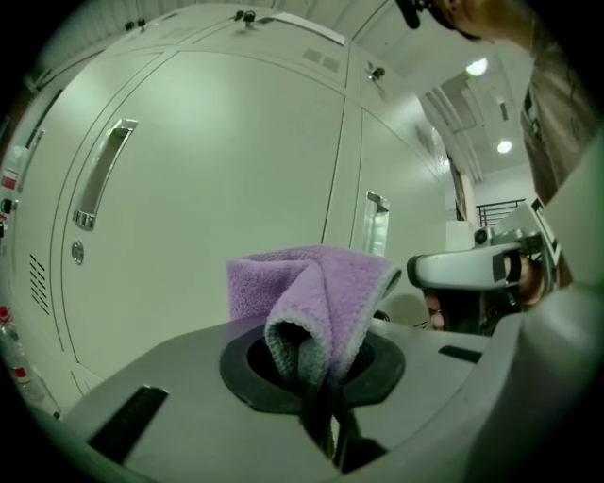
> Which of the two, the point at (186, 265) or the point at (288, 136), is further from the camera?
It would be the point at (288, 136).
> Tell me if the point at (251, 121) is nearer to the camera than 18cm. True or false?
true
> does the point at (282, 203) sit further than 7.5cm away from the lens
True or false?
true
